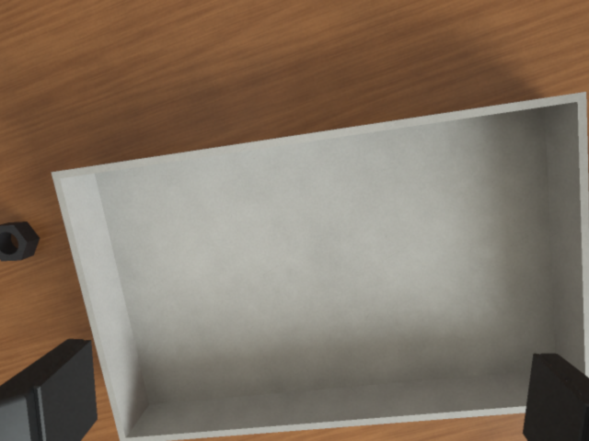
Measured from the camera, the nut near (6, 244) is 19.6 cm away.
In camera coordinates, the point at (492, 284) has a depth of 17.7 cm.
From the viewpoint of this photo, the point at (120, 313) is 19.1 cm away.
